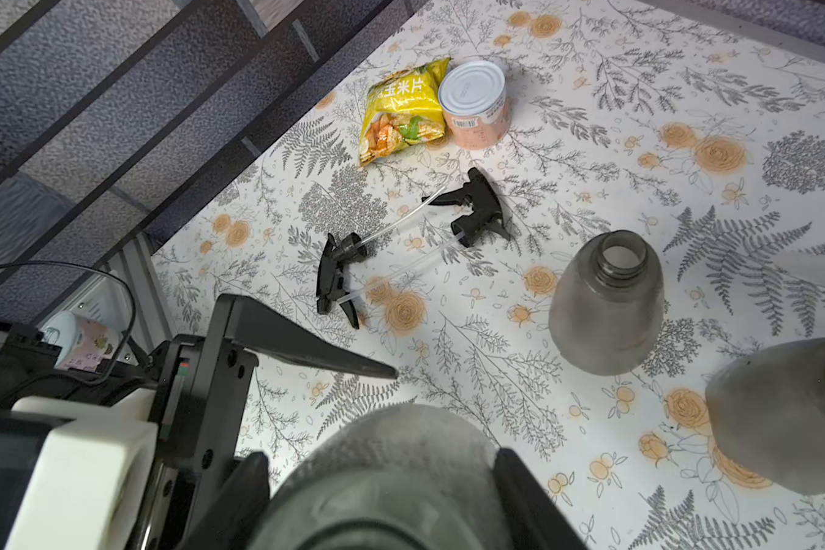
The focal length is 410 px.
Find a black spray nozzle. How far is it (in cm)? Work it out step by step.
Location: (475, 194)
Opposite edges: (453, 232), (498, 198)
Apparent size = √((498 − 453)² + (232 − 198)²) = 56 px
Real size ≈ 6.0 cm
Distance from the camera = focal length × real size / apparent size = 410 × 6.0 / 56 = 43.9 cm
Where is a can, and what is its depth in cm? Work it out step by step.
Location: (471, 94)
Opposite edges: (442, 109), (507, 100)
Apparent size = √((507 − 442)² + (109 − 100)²) = 66 px
Real size ≈ 7.0 cm
Distance from the camera = focal length × real size / apparent size = 410 × 7.0 / 66 = 43.5 cm
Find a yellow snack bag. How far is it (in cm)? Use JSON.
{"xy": [405, 117], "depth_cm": 50.5}
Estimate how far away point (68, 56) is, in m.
0.479
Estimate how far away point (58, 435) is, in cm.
10.0
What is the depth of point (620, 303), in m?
0.255
